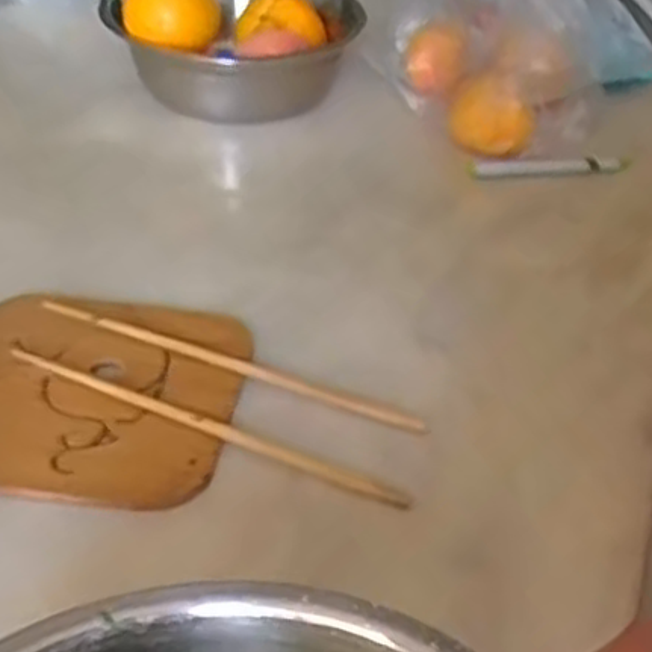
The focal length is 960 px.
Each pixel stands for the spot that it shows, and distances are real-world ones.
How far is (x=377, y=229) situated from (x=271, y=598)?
40.0 cm

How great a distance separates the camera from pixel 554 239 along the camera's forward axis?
2.267 ft

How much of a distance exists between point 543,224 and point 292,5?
31.9cm

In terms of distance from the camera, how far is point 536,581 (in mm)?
439

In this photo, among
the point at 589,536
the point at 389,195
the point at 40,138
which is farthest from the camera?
the point at 40,138

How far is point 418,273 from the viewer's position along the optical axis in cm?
63.3

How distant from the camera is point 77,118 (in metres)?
0.82

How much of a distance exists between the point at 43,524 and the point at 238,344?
0.534 feet

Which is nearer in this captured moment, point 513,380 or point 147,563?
point 147,563

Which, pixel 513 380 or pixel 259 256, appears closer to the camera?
pixel 513 380

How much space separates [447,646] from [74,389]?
307 millimetres

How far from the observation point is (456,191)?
2.412 feet

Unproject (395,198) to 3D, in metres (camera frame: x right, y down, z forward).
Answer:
(0.052, -0.093, 0.721)

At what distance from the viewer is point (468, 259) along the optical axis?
65.7cm

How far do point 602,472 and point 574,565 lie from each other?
74 mm

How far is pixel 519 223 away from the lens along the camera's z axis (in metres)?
0.71

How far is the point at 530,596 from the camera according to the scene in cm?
43.1

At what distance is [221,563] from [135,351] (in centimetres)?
16.1

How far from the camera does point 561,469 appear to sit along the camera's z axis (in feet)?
1.66

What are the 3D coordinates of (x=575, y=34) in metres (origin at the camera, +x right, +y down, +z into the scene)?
(0.200, -0.233, 0.779)

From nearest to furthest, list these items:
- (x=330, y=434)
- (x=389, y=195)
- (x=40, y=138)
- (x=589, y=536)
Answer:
(x=589, y=536), (x=330, y=434), (x=389, y=195), (x=40, y=138)

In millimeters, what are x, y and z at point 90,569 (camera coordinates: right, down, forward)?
(-109, 113, 448)

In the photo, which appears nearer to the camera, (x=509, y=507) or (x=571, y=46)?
(x=509, y=507)
